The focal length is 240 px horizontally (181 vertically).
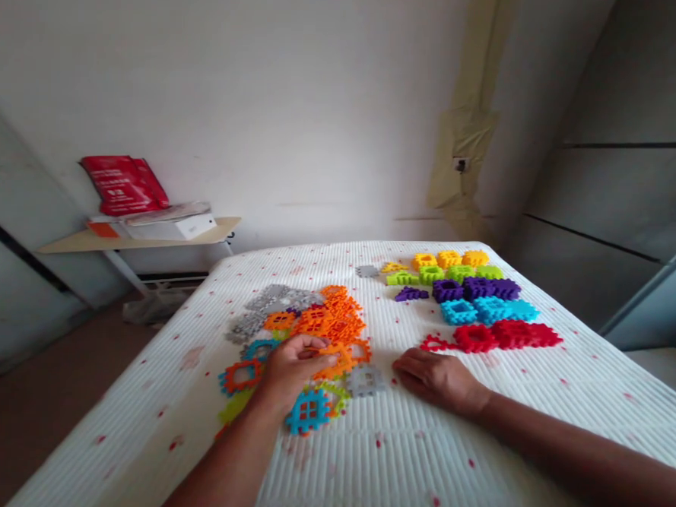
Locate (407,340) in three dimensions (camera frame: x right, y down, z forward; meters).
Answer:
(0.126, 0.206, 0.416)

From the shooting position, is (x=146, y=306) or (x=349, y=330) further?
(x=146, y=306)

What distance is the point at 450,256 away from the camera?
0.612 metres

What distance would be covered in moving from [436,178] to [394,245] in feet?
2.516

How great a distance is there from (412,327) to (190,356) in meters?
0.397

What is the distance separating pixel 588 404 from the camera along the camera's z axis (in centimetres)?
28.3

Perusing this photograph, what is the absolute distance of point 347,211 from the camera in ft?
4.773

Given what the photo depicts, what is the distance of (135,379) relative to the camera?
406mm

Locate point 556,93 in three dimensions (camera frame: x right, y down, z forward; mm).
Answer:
(767, -748, 782)

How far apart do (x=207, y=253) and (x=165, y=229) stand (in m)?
0.570

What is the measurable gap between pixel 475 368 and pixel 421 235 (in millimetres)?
1228

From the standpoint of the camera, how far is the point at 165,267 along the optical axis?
1.744 m

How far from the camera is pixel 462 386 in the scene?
0.285 metres

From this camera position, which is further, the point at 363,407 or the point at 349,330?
the point at 349,330

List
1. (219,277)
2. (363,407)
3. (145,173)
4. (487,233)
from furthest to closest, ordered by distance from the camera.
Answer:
(487,233), (145,173), (219,277), (363,407)

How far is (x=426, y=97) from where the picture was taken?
107.4 centimetres

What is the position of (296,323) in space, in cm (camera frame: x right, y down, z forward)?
(-7.7, 18.0, 47.1)

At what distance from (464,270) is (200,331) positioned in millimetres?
591

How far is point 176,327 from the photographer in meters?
0.509

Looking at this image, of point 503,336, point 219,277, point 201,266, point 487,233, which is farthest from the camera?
point 201,266

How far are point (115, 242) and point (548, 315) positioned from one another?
5.869ft

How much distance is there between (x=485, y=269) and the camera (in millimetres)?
550

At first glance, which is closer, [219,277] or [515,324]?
[515,324]
